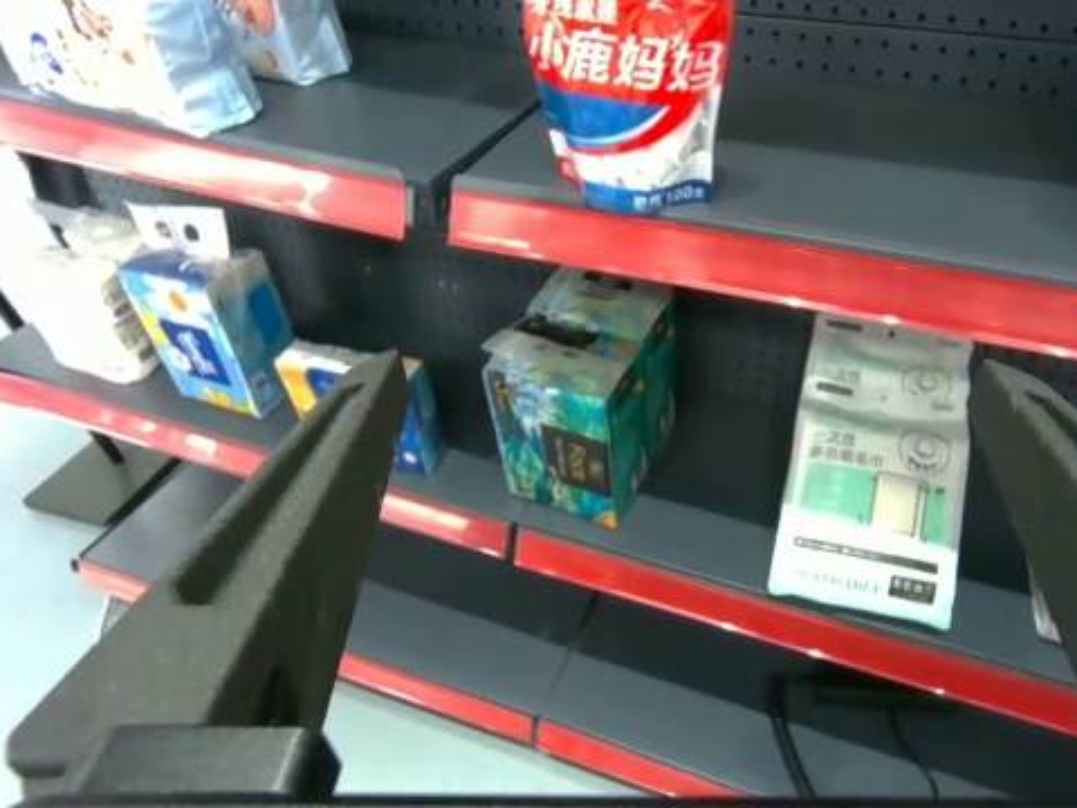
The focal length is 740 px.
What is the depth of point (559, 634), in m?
1.032
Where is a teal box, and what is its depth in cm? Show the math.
Location: (203, 299)
Endpoints: (184, 253), (264, 414)
Apparent size = sqrt((264 - 184)^2 + (414 - 253)^2) = 180 px
Physical size ≈ 19.4 cm
Depth = focal length * physical size / apparent size = 740 * 19.4 / 180 = 79.8 cm
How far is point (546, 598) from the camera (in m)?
1.075
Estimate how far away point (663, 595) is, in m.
0.724
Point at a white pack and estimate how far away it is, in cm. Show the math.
Location: (871, 515)
Endpoints: (793, 456), (963, 486)
Apparent size = sqrt((963 - 793)^2 + (486 - 456)^2) = 173 px
Physical size ≈ 16.3 cm
Depth = focal length * physical size / apparent size = 740 * 16.3 / 173 = 69.7 cm
